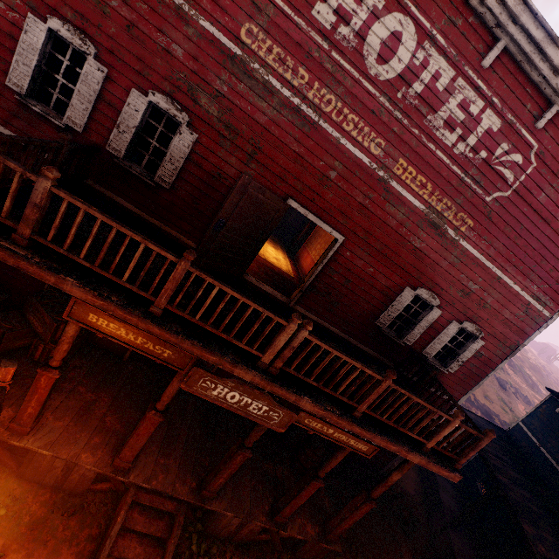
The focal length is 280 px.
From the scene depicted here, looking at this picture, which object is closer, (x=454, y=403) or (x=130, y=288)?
(x=130, y=288)

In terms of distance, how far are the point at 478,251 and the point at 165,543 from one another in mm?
10036

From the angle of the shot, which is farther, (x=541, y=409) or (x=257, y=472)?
(x=541, y=409)

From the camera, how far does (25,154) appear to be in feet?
14.1

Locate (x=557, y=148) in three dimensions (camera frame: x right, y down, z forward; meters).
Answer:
(6.73, -3.18, 6.76)

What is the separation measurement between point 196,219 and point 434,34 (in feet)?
21.0

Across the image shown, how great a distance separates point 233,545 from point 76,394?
5192 mm

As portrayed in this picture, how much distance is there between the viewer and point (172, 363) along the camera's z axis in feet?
14.5

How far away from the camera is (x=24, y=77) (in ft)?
18.0

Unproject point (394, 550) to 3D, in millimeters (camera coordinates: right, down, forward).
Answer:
(3888, 9180, 9461)

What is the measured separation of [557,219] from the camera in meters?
7.44

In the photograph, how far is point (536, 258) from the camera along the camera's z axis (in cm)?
784

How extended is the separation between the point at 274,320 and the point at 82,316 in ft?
9.15

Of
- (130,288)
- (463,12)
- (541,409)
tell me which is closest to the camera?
(130,288)

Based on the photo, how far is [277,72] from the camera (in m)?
5.81

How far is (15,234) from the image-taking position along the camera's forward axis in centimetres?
360

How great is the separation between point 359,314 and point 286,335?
4.24 meters

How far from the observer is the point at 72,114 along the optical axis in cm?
577

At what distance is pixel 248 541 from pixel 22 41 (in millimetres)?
11784

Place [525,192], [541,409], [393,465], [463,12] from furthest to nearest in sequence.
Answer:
1. [541,409]
2. [393,465]
3. [525,192]
4. [463,12]

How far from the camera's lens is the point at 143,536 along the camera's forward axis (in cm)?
554

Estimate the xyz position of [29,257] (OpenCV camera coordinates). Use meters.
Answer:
(-3.21, -0.29, 3.59)
